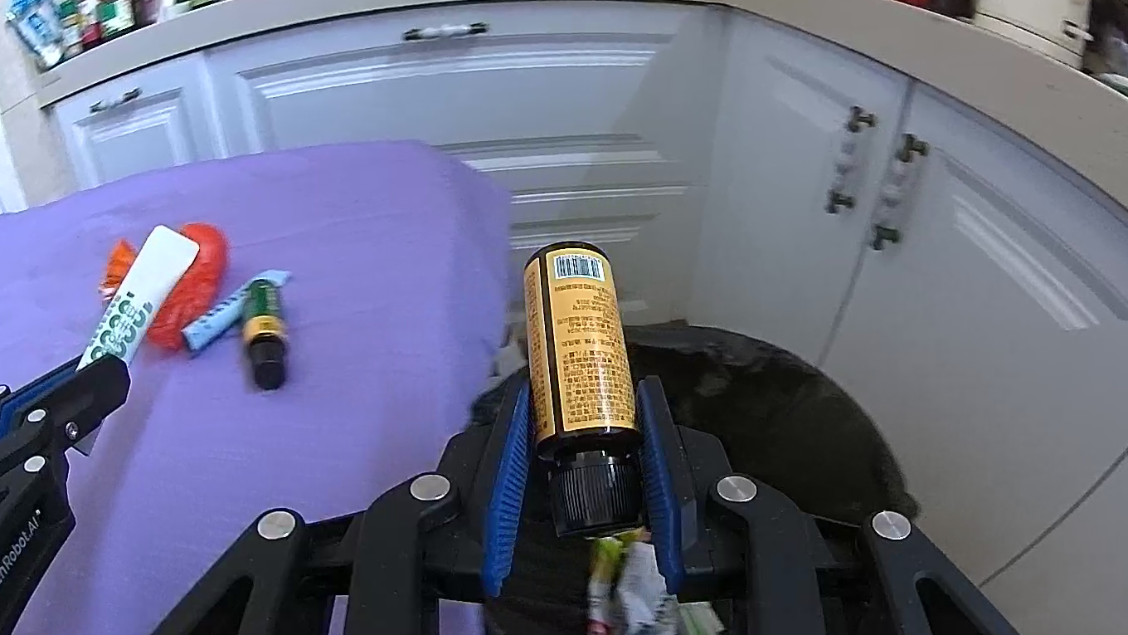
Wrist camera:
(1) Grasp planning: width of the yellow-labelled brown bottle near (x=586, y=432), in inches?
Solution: 0.9 in
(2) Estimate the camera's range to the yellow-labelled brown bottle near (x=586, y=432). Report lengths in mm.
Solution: I'd say 103 mm.
